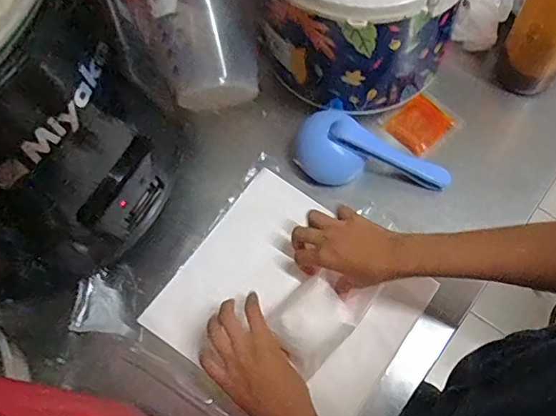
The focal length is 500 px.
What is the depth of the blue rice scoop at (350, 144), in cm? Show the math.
Edges: (313, 112), (443, 189)
Actual size ≈ 18.9 cm
Apparent size = √((443 - 313)² + (189 - 112)²) = 151 px
Distance = focal length × actual size / apparent size = 500 × 18.9 / 151 = 62.6 cm
